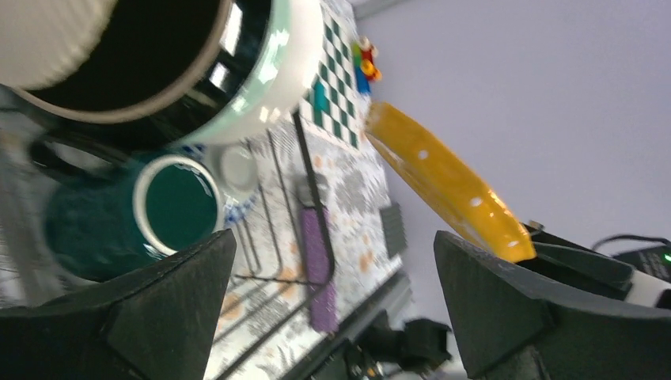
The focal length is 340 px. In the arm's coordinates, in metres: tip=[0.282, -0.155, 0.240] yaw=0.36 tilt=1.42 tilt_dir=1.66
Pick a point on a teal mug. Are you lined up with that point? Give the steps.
Teal mug: at (131, 211)
Where the gripper would land if lowered straight down: (67, 274)
Gap right in the picture ~ -0.023 m (measured in the arm's xy plane; from this camera angle, the point appears right of the landing spot)
Gap up in the picture ~ 0.025 m
Picture right, in the arm's axes = (cos(yaw), sin(yaw)) = (cos(0.36), sin(0.36)) = (0.936, 0.352)
Picture up, in the arm's axes = (-sin(yaw), cos(yaw)) = (-0.352, 0.936)
Move = gap right * picture right + gap up * picture up = -0.023 * (0.936, 0.352) + 0.025 * (-0.352, 0.936) = (-0.030, 0.015) m
Goal = tip + move = (0.282, -0.155) + (-0.030, 0.015) = (0.252, -0.140) m
Distance to move = sqrt((-0.030)**2 + 0.015**2) = 0.034 m
Lined up (within 0.02 m)? 0.034 >= 0.02, so no
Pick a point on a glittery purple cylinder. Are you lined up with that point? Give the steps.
Glittery purple cylinder: at (322, 305)
Where the gripper would land if lowered straight down: (67, 274)
Gap right in the picture ~ 0.328 m
Gap up in the picture ~ -0.003 m
Picture right, in the arm's axes = (cos(yaw), sin(yaw)) = (cos(0.36), sin(0.36)) = (0.936, 0.352)
Picture up, in the arm's axes = (-sin(yaw), cos(yaw)) = (-0.352, 0.936)
Move = gap right * picture right + gap up * picture up = 0.328 * (0.936, 0.352) + (-0.003) * (-0.352, 0.936) = (0.308, 0.113) m
Goal = tip + move = (0.282, -0.155) + (0.308, 0.113) = (0.590, -0.042) m
Distance to move = sqrt(0.308**2 + 0.113**2) = 0.328 m
Lined up (within 0.02 m)? 0.328 >= 0.02, so no
